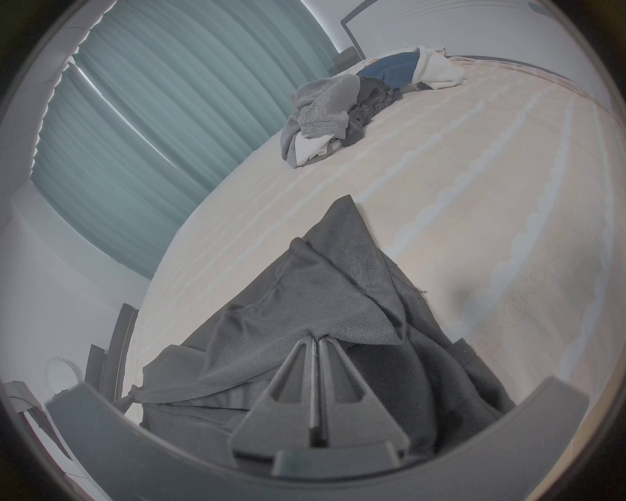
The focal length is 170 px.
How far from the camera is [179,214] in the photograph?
1.43m

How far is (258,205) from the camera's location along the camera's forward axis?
1.125ft

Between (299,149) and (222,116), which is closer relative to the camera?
(299,149)

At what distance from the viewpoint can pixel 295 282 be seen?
14.5 centimetres

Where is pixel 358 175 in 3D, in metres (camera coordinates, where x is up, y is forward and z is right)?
(0.098, 0.208, 0.061)

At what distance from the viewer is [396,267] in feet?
0.39

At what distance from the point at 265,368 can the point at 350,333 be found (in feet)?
0.24

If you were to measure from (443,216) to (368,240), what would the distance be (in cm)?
6.8

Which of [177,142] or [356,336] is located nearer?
[356,336]

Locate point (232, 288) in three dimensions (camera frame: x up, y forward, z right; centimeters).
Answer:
(-5.5, 22.8, -11.6)

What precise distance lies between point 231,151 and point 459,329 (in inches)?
65.64

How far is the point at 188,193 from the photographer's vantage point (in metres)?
1.34

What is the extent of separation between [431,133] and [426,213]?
0.15 meters

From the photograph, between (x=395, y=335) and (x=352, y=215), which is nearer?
(x=395, y=335)

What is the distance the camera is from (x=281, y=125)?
48.04 inches

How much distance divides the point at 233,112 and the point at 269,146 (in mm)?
721

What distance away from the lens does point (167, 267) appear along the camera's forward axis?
685 mm

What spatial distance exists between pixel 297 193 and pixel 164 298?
22.52 inches

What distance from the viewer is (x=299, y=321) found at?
0.401ft

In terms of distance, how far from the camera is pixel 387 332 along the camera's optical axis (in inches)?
3.27

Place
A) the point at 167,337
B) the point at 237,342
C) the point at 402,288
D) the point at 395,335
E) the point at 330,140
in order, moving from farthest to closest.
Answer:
the point at 167,337, the point at 330,140, the point at 237,342, the point at 402,288, the point at 395,335

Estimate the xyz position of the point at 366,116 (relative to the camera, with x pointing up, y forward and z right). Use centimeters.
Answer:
(26.8, 27.5, 10.7)

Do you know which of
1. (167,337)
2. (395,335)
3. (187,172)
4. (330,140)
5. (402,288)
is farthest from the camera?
(187,172)
